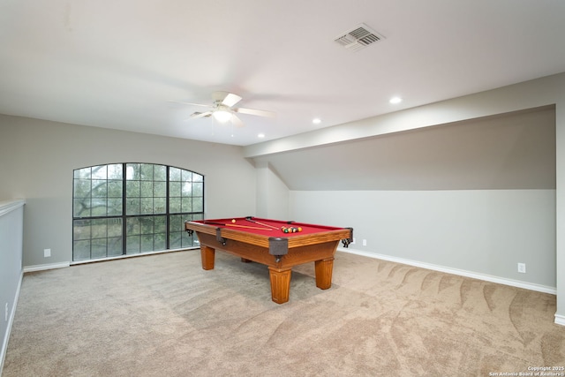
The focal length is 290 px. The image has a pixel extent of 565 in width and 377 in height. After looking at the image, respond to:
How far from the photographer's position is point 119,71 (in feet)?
9.35

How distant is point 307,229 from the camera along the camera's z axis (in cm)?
399

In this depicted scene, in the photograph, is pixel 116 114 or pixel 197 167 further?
pixel 197 167

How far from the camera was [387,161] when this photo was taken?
16.4ft

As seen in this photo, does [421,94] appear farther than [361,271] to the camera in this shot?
No

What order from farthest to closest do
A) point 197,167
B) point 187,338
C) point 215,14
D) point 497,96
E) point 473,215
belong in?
point 197,167 → point 473,215 → point 497,96 → point 187,338 → point 215,14

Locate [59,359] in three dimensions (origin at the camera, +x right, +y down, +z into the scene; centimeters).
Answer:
(-167, 129, 219)

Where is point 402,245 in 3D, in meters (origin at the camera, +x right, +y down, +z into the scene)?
(2.14, 1.01, 5.21)

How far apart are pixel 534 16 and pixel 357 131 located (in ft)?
9.23

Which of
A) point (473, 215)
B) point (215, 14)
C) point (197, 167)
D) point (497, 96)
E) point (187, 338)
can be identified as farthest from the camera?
point (197, 167)

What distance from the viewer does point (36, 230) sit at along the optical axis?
4645 mm

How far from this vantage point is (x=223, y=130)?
535 cm

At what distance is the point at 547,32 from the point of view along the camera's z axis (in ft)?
6.93

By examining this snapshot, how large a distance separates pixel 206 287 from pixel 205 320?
99 cm

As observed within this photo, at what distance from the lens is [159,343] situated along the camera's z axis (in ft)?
7.94

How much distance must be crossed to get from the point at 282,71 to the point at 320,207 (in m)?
4.27

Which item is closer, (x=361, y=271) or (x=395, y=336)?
(x=395, y=336)

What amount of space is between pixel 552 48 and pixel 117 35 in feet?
11.2

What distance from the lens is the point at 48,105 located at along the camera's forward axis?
3.93m

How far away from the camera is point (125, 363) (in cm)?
213

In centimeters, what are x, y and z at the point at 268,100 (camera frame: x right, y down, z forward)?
(-17, -112, 370)

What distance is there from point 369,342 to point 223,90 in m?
2.93

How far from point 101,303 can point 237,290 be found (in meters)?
1.52
